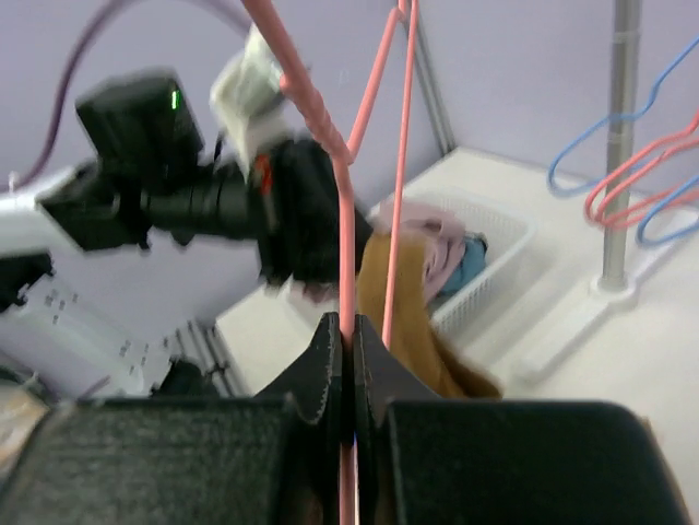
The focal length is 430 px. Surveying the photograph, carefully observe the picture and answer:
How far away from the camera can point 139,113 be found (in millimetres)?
264

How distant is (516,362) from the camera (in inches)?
23.22

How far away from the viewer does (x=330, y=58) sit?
848 millimetres

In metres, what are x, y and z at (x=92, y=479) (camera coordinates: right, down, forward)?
(-0.019, 0.015, 0.030)

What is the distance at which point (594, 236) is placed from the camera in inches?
28.31

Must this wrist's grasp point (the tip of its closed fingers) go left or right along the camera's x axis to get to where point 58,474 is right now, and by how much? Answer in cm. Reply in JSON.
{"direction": "left", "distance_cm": 1.9}

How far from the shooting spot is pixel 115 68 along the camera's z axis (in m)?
0.680

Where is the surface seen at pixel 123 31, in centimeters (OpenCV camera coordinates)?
(-36.3, -37.2, 66.6)

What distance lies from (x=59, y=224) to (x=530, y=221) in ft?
1.854

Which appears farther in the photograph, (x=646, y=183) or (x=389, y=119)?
(x=389, y=119)

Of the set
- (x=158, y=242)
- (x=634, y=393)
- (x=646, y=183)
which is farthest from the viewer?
(x=158, y=242)

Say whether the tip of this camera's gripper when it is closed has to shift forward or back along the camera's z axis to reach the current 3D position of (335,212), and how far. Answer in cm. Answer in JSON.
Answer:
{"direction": "forward", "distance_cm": 13.9}

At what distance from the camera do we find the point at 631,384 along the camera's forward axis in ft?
1.666

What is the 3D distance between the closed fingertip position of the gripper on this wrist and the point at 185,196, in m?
0.203

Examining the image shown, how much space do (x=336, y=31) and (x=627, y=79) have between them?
2.002ft

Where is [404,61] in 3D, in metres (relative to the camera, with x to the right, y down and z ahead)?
(0.111, -0.448, 0.929)

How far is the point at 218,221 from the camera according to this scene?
0.972 ft

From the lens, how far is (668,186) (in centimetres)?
63.9

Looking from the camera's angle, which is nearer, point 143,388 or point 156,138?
point 156,138

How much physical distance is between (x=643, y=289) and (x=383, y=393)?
657mm

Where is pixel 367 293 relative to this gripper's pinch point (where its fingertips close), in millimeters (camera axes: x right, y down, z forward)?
(11, -1, 146)

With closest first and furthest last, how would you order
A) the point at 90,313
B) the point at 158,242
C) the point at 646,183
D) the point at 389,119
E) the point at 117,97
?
the point at 117,97, the point at 90,313, the point at 646,183, the point at 158,242, the point at 389,119

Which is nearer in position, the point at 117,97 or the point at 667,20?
the point at 117,97

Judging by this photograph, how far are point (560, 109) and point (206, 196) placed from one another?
0.650 metres

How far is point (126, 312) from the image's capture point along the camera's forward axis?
0.838 meters

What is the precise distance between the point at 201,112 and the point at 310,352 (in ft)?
2.532

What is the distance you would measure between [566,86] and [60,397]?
1075mm
